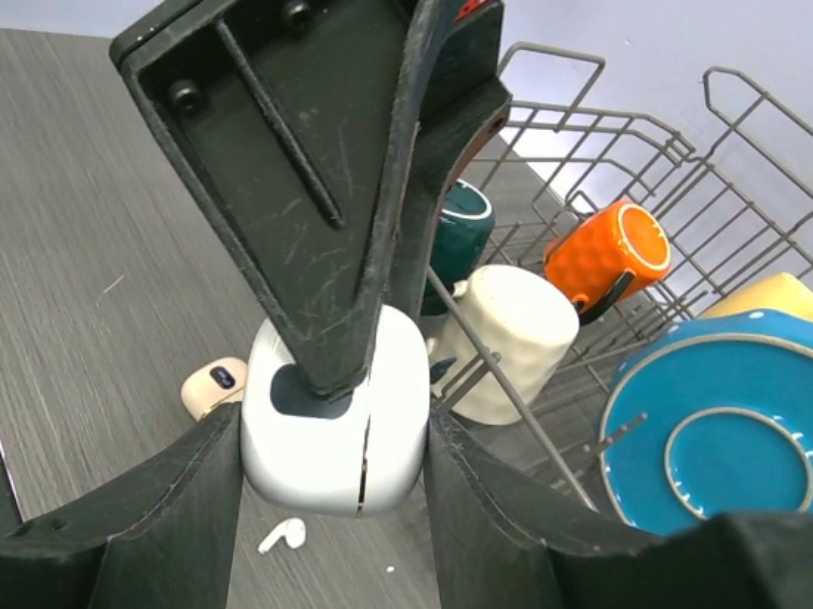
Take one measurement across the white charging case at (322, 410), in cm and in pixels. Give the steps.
Real size ≈ 4.3 cm
Edges: (241, 410), (428, 410)
Size in the image = 428 - 241 = 187 px
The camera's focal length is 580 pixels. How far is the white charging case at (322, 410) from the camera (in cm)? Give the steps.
Depth = focal length · real size / size in the image = 580 · 4.3 / 187 = 13.3 cm
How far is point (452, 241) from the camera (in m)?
0.414
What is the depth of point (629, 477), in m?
0.403
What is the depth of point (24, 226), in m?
0.416
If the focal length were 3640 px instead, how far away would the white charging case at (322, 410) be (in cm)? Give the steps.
Depth = focal length · real size / size in the image = 3640 · 4.3 / 187 = 83.7 cm
